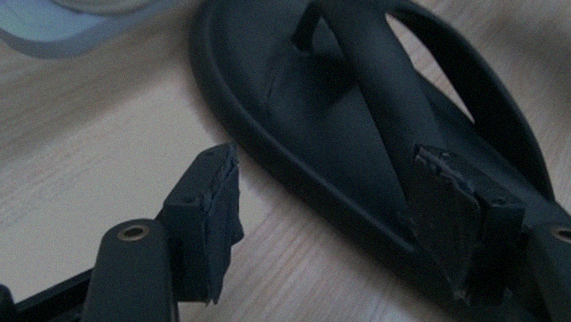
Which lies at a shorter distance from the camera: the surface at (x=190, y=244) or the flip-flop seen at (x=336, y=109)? The surface at (x=190, y=244).
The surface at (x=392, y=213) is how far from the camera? 0.161m.
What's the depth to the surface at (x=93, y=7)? 0.167m.
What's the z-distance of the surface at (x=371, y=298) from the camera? 0.166m.
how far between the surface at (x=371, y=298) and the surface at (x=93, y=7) 0.193m.
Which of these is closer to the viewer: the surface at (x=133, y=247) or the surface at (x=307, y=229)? The surface at (x=133, y=247).
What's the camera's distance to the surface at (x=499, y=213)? 0.069m.
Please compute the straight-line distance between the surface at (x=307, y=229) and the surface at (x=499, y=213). 0.109m.
